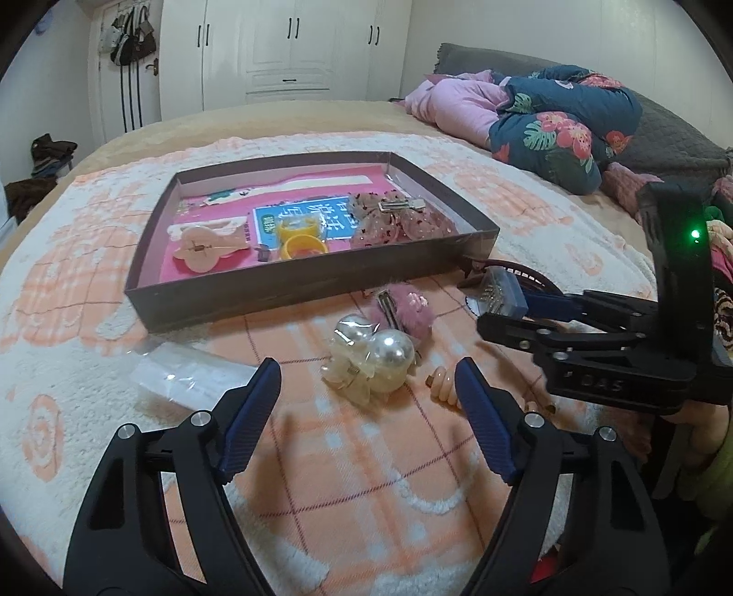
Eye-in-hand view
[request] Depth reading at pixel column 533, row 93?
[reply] roughly 56.9 cm
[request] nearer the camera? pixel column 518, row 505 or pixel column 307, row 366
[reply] pixel column 518, row 505
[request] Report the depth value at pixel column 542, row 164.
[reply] roughly 58.9 cm
